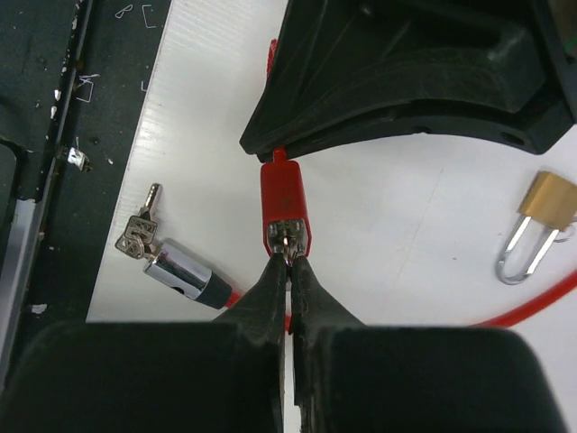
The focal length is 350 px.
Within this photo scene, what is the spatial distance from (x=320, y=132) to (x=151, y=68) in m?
0.15

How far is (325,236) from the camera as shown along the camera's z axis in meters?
0.29

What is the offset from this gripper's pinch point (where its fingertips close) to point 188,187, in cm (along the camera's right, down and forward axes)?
(-7.0, -4.2, 9.3)

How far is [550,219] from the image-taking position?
338 mm

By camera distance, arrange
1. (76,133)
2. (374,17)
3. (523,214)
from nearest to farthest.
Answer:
(374,17)
(76,133)
(523,214)

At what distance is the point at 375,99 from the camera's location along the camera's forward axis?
11.6 cm

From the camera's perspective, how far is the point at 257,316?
0.275ft

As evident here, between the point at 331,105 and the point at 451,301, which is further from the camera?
the point at 451,301

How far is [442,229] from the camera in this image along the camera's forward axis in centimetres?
32.1

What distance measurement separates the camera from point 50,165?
22.2cm

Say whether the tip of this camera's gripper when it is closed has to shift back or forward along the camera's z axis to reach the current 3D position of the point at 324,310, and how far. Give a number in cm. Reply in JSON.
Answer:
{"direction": "back", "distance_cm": 6.2}

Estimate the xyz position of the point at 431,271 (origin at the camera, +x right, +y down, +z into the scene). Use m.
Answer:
(0.131, 0.047, 0.330)

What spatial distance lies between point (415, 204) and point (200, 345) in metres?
0.29

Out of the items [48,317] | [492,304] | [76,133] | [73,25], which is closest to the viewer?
[73,25]

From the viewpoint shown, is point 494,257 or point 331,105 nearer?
point 331,105

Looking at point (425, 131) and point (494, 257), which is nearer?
point (425, 131)

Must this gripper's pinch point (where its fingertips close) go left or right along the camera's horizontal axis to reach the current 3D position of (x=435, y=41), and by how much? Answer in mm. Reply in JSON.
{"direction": "right", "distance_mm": 40}

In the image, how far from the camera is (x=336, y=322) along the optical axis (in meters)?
0.08

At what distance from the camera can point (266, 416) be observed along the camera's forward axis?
2.56 inches

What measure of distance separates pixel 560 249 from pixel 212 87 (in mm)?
391

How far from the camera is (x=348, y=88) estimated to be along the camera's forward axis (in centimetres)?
11.5

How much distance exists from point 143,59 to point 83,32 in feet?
0.12

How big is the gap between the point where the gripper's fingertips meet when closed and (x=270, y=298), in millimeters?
53

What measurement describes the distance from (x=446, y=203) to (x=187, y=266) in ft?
0.74

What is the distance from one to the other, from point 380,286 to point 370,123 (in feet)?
0.70

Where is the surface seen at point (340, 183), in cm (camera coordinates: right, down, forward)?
(3.8, -2.9, 27.7)

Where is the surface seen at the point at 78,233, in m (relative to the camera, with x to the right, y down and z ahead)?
(-0.149, 0.009, 0.246)
